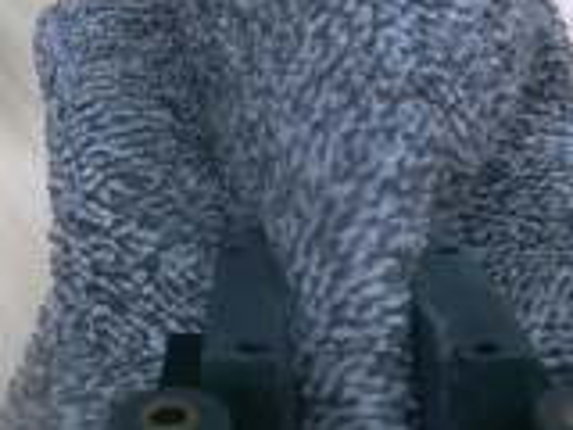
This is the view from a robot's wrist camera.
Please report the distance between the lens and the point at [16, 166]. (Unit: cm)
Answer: 23.1
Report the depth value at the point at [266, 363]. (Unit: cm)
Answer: 7.1
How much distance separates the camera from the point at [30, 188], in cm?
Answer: 22.6
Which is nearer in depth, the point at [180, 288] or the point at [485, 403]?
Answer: point at [485, 403]
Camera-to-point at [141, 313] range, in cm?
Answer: 11.3
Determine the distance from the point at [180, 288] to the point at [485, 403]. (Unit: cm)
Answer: 5.4
